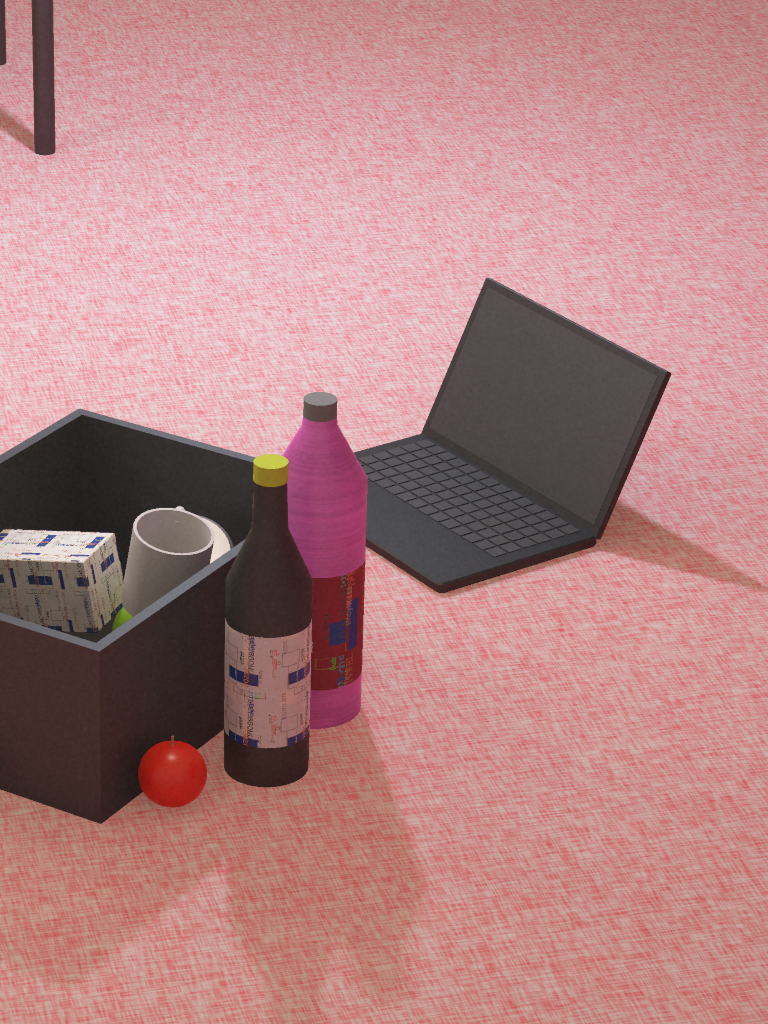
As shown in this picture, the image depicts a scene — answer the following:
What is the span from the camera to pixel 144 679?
9.369ft

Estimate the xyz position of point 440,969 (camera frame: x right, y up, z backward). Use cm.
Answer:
(4.6, -37.0, -266.6)

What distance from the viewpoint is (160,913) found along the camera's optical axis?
272.8 centimetres

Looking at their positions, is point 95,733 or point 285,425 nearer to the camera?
point 95,733

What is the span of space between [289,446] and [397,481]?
53.7cm

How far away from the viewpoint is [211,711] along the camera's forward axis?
2977 millimetres

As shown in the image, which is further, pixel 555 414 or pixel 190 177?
pixel 190 177

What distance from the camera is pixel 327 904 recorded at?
2748mm

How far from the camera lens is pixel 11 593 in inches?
120.48

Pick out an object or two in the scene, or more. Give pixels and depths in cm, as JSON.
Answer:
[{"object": "box", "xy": [60, 578], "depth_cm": 303.1}]

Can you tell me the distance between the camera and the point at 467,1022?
260.0 centimetres

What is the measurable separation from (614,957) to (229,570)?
485mm

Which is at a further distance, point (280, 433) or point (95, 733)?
point (280, 433)

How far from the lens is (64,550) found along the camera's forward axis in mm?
3045

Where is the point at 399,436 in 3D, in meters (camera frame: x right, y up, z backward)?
(0.017, 0.082, -3.592)

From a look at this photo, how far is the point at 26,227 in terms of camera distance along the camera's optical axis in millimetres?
4123

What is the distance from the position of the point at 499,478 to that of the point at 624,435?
0.177 meters

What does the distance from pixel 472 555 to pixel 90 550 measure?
453 mm
